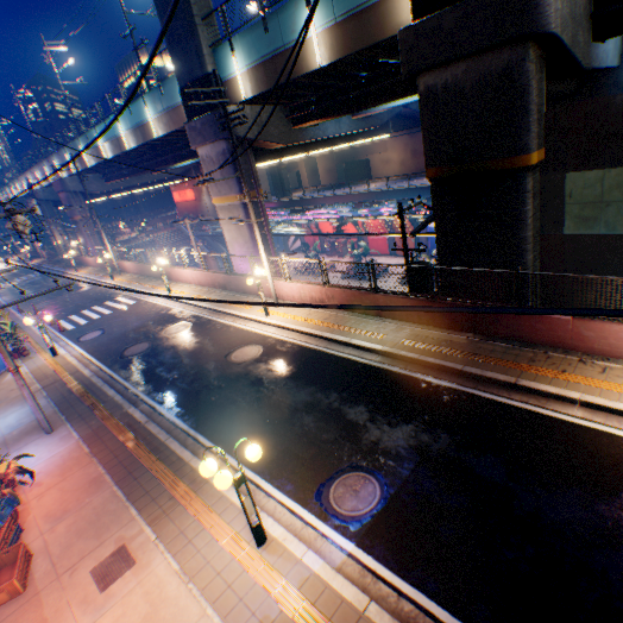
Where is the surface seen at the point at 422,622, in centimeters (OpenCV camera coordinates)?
(163, 455, 573)

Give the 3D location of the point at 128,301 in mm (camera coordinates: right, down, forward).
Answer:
(-12190, -706, 25569)

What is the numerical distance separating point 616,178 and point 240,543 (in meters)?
20.4

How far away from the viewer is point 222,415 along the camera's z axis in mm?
11511

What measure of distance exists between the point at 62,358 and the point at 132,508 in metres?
12.2

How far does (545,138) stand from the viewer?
58.3 ft

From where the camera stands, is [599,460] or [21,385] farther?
[21,385]

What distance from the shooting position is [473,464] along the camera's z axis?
26.3ft

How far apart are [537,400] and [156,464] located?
9.61m

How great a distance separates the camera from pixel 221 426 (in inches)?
435

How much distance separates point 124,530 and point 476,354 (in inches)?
386

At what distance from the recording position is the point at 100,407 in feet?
42.9

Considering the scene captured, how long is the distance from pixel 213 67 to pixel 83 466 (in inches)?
705

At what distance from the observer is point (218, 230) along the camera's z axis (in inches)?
2191

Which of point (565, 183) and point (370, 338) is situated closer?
point (370, 338)

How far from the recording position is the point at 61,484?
995 cm

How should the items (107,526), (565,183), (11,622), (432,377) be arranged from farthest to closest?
(565,183) → (432,377) → (107,526) → (11,622)

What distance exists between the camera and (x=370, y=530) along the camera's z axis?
720cm

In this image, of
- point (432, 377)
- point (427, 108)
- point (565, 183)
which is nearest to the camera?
point (432, 377)

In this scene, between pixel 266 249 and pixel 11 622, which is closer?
pixel 11 622

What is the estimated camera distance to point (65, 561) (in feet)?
25.6

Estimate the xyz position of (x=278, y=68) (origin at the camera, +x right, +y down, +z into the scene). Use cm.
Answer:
(-139, -1036, 1585)

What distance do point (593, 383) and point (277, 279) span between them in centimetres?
1289
